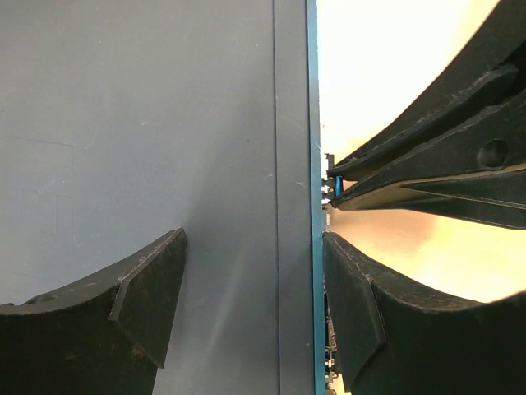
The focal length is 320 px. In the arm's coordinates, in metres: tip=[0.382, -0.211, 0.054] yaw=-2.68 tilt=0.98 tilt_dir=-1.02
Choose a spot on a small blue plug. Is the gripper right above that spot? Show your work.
Small blue plug: at (338, 187)
Where the gripper would land: (252, 237)
Gap right in the image ≈ 0.041 m
Gap up in the image ≈ 0.024 m
Image right, in the arm's axes = (cos(yaw), sin(yaw)) = (cos(-2.68), sin(-2.68)) = (-0.895, -0.445)
Image up, in the arm's axes = (-sin(yaw), cos(yaw)) = (0.445, -0.895)
Move = gap right × image right + gap up × image up = 0.041 × (-0.895, -0.445) + 0.024 × (0.445, -0.895) = (-0.026, -0.040) m
Goal = tip + move = (0.382, -0.211) + (-0.026, -0.040) = (0.356, -0.251) m
Distance to move = √((-0.026)² + (-0.040)²) = 0.048 m
Lined up (within 0.02 m)? 0.048 ≥ 0.02, so no
